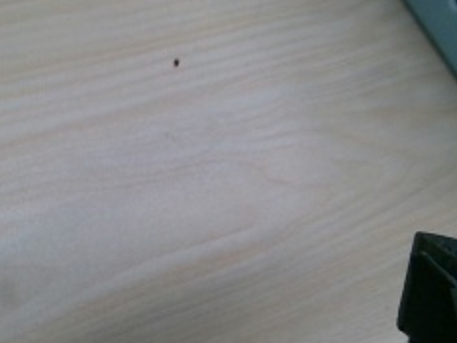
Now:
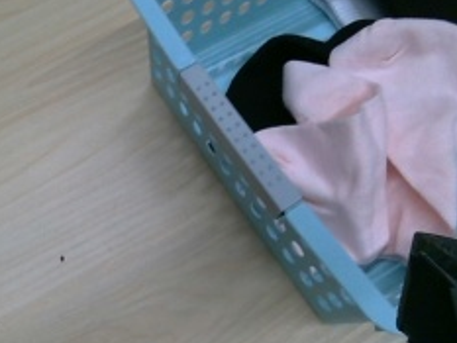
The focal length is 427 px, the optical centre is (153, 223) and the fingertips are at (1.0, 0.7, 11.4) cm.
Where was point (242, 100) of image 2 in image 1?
out of view
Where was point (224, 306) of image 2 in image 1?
[405, 166]
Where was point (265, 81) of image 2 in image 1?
out of view
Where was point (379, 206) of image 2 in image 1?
out of view
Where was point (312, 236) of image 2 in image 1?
out of view
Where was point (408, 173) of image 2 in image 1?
out of view
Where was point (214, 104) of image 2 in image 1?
out of view
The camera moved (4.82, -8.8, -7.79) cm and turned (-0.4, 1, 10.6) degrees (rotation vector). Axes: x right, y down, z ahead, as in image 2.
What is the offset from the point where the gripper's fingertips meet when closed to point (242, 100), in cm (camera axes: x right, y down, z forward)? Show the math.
Same point in image 1: out of view, so can't triangulate
Estimated depth ≈ 27.3 cm
Right of the camera = (x - centre x) * depth / focal length = (242 - 153) * 27.3 / 427 = 5.7 cm
Down from the camera = (y - centre y) * depth / focal length = (100 - 223) * 27.3 / 427 = -7.9 cm
Offset = (right, down, depth) - fingertips = (5.7, -7.9, 27.3) - (1.0, 0.7, 11.4) = (4.7, -8.6, 15.9) cm
Between the fingers? no
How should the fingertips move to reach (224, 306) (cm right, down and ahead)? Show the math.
Same point in image 1: (405, 166)
Lens distortion: small
With the camera's turn undone = (405, 166) rotated by (0.4, -1, -10.6) degrees = (381, 119)
Shift in y = 119 - 306 = -187 px
Pixels from centre = 119 - 223 = -104 px
Depth = (focal length * move down - pixels from centre * move ahead) / shift = (427 * (-8.8) - (-104) * (-7.79)) / (-187) = (-3757.6 - 810.16) / (-187) = -4567.76 / (-187) = 24.4 cm
Right of the camera = (x - centre x) * depth / focal length = (224 - 153) * 24.4 / 427 = 4.1 cm
Down from the camera = (y - centre y) * depth / focal length = (306 - 223) * 24.4 / 427 = 4.7 cm
Offset = (right, down, depth) - fingertips = (4.1, 4.7, 24.4) - (1.0, 0.7, 11.4) = (3.1, 4.0, 13.0) cm
Between the fingers? no
